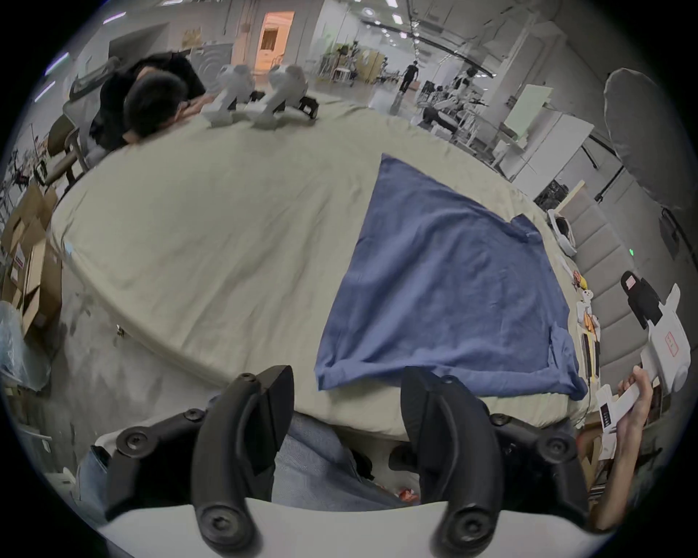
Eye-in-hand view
distance camera the point at <349, 157> It's about 38.9 cm away.
distance camera the point at <423, 263> It's about 27.9 cm away.
distance camera the point at <505, 182> It's about 78.7 cm away.
distance camera the point at <217, 247> It's about 21.1 cm away.
distance camera the point at <348, 267> It's about 24.3 cm away.
distance camera the point at <276, 389> It's about 8.6 cm away.
Between the point at <348, 267> and the point at <423, 263>, how far is it? Roughly 11.1 cm.
How far from the point at <276, 389> is the point at <217, 247>? They're about 19.6 cm apart.
